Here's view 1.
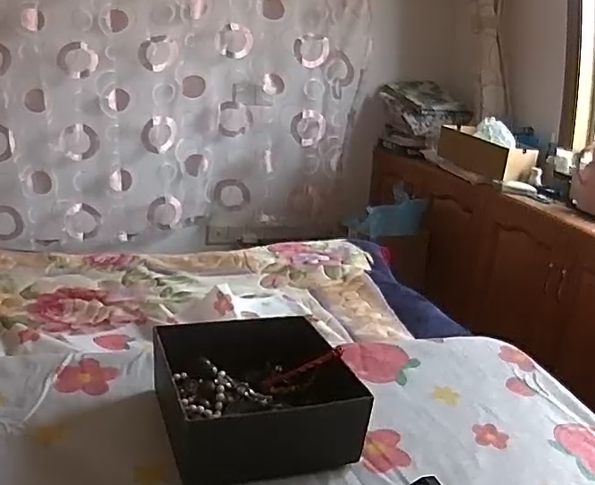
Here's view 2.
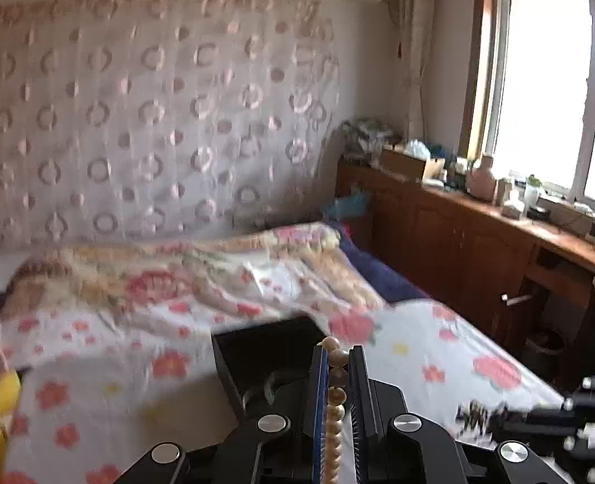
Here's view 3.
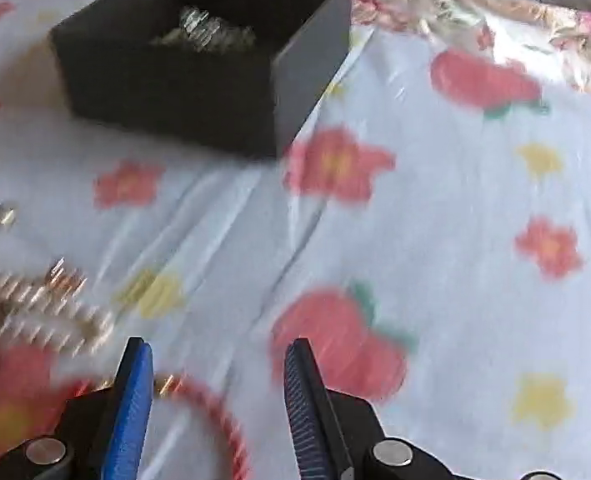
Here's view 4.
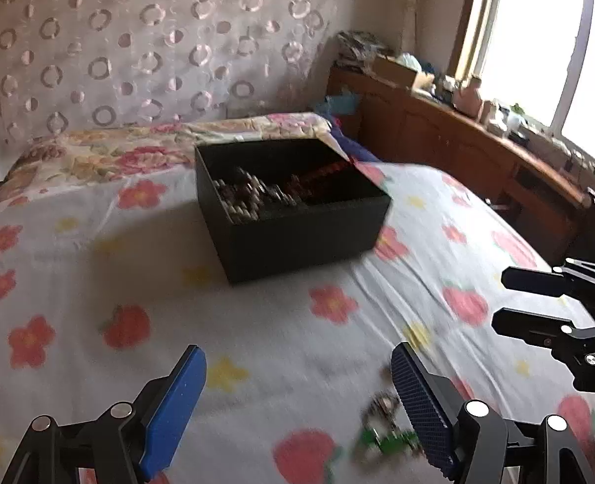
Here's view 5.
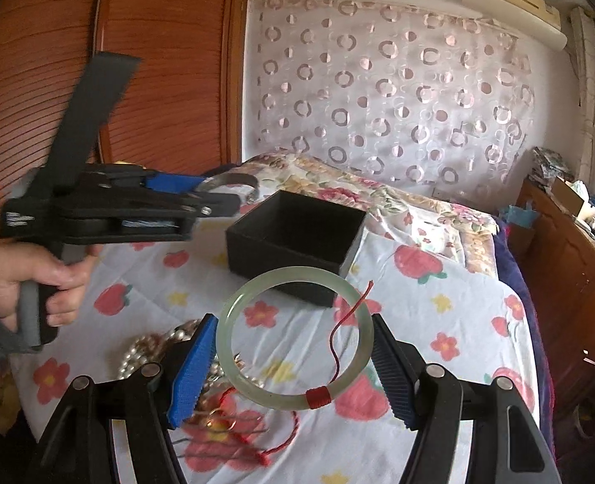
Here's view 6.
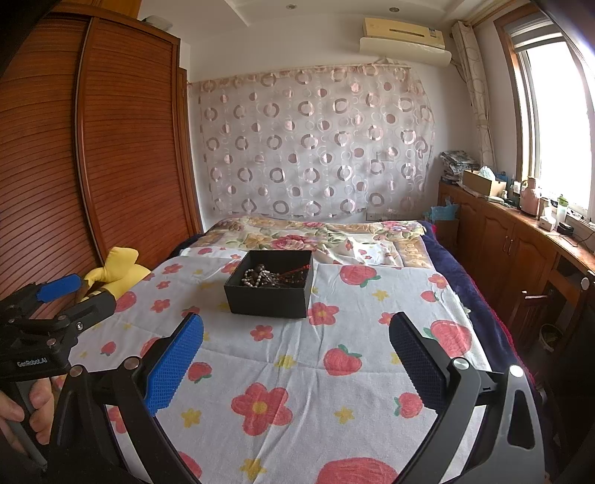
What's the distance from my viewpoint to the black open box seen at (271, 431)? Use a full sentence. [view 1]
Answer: Along the camera's viewing axis, the black open box seen at (271, 431) is 0.32 m out.
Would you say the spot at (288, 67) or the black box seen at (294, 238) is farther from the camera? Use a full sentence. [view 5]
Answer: Comparing the spot at (288, 67) with the black box seen at (294, 238), the object at greater depth is the spot at (288, 67).
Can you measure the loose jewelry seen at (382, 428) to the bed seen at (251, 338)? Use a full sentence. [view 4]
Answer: The distance from the loose jewelry seen at (382, 428) to the bed seen at (251, 338) is 0.10 m.
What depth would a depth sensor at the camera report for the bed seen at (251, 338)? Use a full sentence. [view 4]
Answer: The bed seen at (251, 338) appears at a camera distance of 0.18 m.
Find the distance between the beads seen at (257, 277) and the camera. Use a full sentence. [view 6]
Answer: The distance from the camera to the beads seen at (257, 277) comes out to 0.40 m.
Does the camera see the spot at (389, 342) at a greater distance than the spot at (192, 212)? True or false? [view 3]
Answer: false
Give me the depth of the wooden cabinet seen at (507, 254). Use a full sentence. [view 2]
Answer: The camera is separated from the wooden cabinet seen at (507, 254) by 1.29 m.
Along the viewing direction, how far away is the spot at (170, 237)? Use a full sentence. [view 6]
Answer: The spot at (170, 237) appears at a camera distance of 1.20 m.
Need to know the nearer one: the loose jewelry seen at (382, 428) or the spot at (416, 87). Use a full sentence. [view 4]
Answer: Looking at the loose jewelry seen at (382, 428) and the spot at (416, 87), the camera sits closer to the loose jewelry seen at (382, 428).
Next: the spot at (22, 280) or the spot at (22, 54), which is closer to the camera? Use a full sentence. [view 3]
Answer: Between the spot at (22, 280) and the spot at (22, 54), the one more in the foreground is the spot at (22, 280).
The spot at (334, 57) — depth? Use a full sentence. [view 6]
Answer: The z-distance from the camera to the spot at (334, 57) is 1.53 m.
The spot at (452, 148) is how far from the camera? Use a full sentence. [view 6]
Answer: Measured from the camera, the spot at (452, 148) is 1.69 m away.
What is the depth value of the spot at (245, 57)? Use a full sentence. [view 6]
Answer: From the lens, the spot at (245, 57) is about 1.61 m away.
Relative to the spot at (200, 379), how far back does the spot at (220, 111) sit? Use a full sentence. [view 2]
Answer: Along the optical axis, the spot at (220, 111) is offset behind the spot at (200, 379) by 1.56 m.
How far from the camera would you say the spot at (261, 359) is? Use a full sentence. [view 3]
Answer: The camera is separated from the spot at (261, 359) by 0.17 m.
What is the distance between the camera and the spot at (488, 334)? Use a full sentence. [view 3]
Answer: The camera is separated from the spot at (488, 334) by 0.18 m.
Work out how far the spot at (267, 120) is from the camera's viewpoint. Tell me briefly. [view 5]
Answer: The depth of the spot at (267, 120) is 2.11 m.
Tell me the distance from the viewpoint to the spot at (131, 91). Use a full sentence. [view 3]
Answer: Judging by eye, the spot at (131, 91) is 0.23 m from the camera.
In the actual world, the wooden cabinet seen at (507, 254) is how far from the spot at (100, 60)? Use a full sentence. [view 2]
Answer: Taking depth into account, the wooden cabinet seen at (507, 254) and the spot at (100, 60) are 2.31 m apart.
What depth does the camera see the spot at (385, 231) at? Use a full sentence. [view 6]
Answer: Relative to the camera, the spot at (385, 231) sits at a depth of 1.31 m.
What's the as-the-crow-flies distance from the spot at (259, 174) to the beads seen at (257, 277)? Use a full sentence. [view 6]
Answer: A string stretched from the spot at (259, 174) to the beads seen at (257, 277) would measure 1.92 m.
